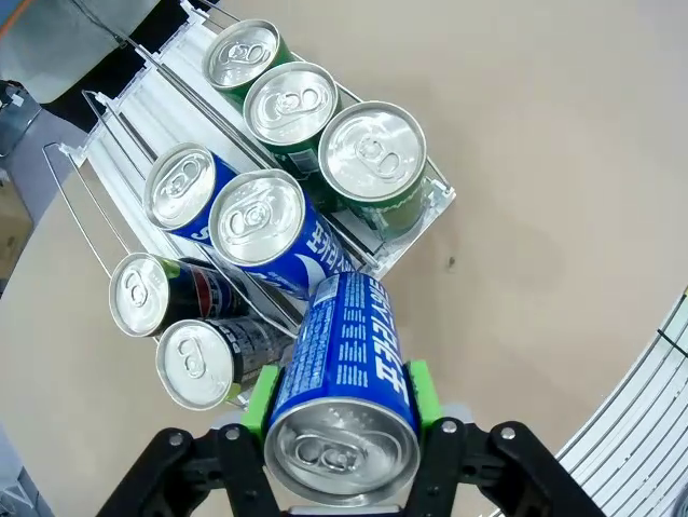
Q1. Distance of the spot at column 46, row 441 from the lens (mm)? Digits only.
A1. 370

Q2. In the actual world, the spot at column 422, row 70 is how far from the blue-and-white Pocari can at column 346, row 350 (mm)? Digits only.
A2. 295

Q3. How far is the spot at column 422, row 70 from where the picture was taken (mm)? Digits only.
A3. 330

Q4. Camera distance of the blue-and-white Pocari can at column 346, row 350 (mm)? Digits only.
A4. 132

